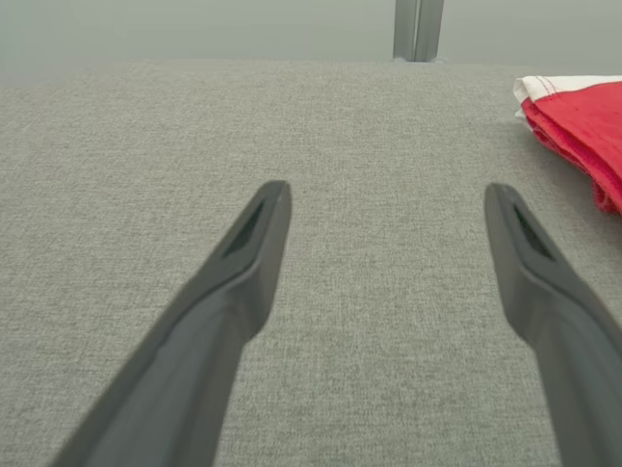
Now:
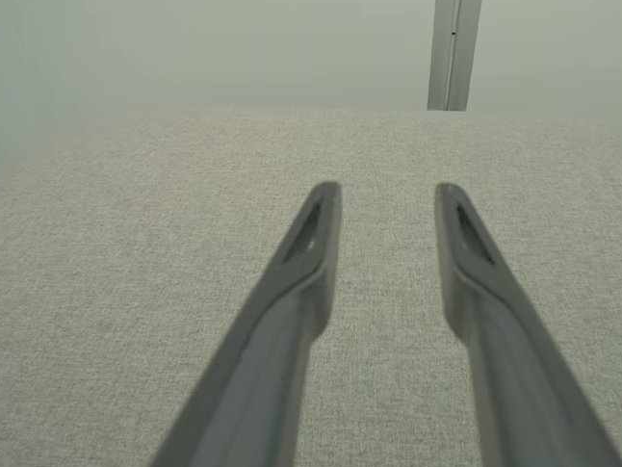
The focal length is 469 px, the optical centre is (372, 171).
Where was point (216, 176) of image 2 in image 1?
[101, 159]
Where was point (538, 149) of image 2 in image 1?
[517, 114]
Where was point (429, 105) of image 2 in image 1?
[395, 51]
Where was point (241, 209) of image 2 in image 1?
[124, 208]
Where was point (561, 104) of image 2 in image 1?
[541, 49]
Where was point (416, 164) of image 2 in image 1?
[364, 137]
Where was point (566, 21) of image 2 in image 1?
out of view
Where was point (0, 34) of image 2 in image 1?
out of view
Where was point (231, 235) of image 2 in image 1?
[104, 249]
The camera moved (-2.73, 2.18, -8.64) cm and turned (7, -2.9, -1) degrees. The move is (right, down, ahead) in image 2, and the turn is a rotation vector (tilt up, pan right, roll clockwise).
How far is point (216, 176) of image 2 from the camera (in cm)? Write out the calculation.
Same point in image 1: (101, 159)
Lens distortion: small
Corrected for the turn = (101, 159) rotated by (-7, 2.9, 1) degrees = (131, 212)
Disparity in x = 131 − 216 = -85 px
Pixels from centre = 131 − 372 = -241 px
Depth = (focal length × move right − pixels from centre × move ahead) ÷ disparity = (469 × (-2.73) − (-241) × (-8.64)) ÷ (-85) = (-1280.37 − 2082.24) ÷ (-85) = -3362.61 ÷ (-85) = 39.6 cm
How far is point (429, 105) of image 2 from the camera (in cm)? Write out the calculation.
Same point in image 1: (395, 51)
Lens distortion: small
Corrected for the turn = (395, 51) rotated by (-7, 2.9, 1) degrees = (420, 111)
Disparity in x = 420 − 429 = -9 px, too small to triangulate
Depth ≈ 87.3 cm
